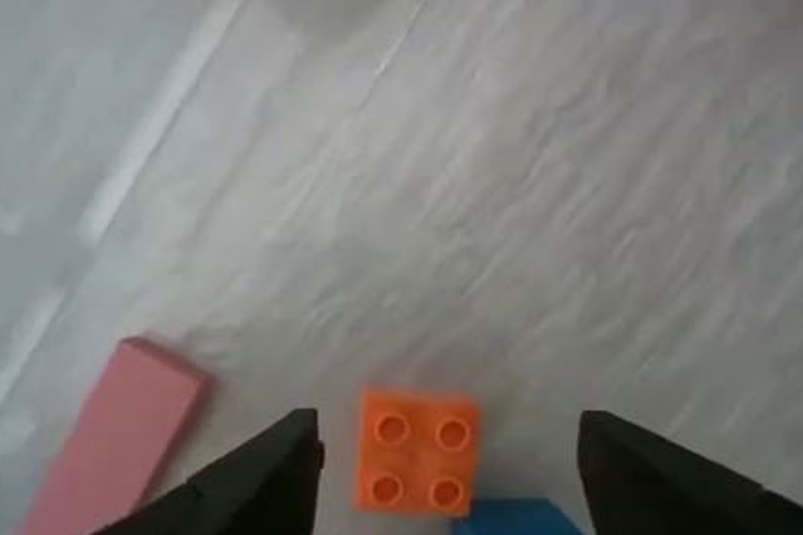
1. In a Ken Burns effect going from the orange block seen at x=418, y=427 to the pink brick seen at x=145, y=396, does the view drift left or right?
left
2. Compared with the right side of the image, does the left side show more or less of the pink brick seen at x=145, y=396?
more
